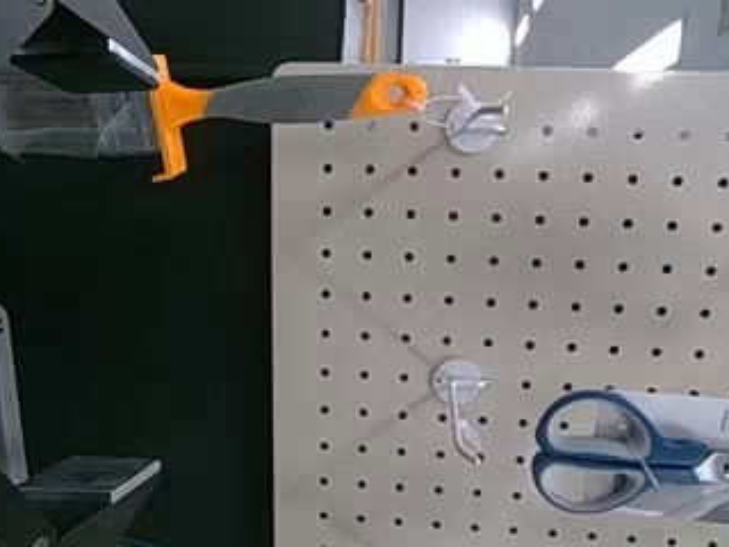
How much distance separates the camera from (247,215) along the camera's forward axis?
1.191 ft

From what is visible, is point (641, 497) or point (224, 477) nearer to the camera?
point (641, 497)

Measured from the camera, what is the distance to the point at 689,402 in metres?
0.236

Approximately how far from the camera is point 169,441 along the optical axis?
0.406m

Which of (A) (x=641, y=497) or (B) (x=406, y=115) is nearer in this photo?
(A) (x=641, y=497)

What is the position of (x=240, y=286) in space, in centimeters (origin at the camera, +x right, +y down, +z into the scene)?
(-9.1, 0.9, 37.2)

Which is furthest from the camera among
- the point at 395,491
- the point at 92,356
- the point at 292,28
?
the point at 92,356

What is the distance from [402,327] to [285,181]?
12.9 centimetres

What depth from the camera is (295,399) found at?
368 mm

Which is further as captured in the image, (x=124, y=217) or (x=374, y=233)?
(x=124, y=217)

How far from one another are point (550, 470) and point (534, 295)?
0.118m

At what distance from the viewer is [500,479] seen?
35.4 centimetres

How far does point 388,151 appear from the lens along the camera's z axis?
330 mm

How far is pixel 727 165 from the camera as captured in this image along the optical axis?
0.300 metres

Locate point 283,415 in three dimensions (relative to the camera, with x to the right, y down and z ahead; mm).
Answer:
(-59, 106, 371)

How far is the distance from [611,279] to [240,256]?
0.856 feet

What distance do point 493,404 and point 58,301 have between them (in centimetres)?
33.7

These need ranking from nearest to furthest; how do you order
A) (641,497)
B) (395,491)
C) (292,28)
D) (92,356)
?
(641,497), (292,28), (395,491), (92,356)

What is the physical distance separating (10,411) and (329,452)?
0.197 m

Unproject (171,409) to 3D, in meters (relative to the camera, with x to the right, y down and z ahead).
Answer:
(-0.151, 0.107, 0.398)

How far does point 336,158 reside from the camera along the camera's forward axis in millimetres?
336

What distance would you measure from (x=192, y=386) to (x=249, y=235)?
128 millimetres

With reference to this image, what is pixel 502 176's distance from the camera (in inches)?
12.72
